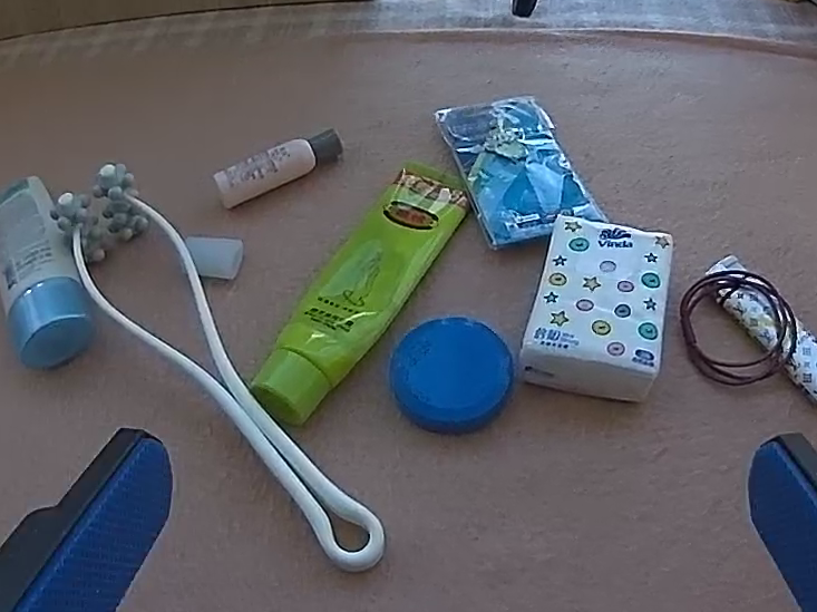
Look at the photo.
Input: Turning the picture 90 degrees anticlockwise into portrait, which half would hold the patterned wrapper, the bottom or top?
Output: top
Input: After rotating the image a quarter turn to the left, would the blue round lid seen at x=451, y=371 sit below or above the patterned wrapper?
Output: below
